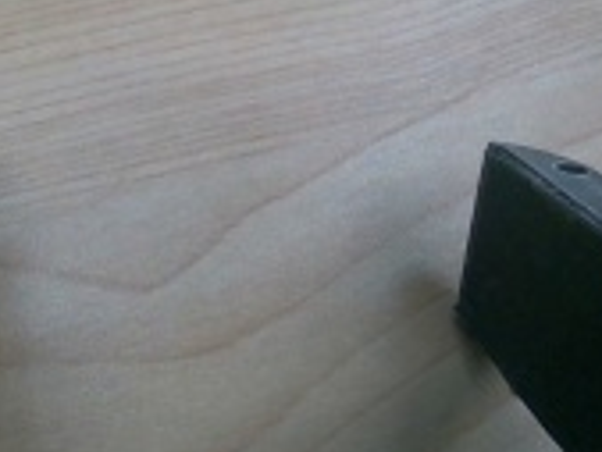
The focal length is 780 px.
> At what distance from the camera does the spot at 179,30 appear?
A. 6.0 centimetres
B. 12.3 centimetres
B.
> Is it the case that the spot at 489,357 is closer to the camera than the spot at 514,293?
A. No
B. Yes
A.
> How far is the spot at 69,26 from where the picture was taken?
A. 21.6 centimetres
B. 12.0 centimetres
B.
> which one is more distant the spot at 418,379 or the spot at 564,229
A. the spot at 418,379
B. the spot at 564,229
A.
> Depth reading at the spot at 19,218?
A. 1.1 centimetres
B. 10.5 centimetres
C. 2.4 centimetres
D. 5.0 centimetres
B.
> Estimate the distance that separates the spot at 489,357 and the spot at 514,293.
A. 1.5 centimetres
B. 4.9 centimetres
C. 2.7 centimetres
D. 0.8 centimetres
C.
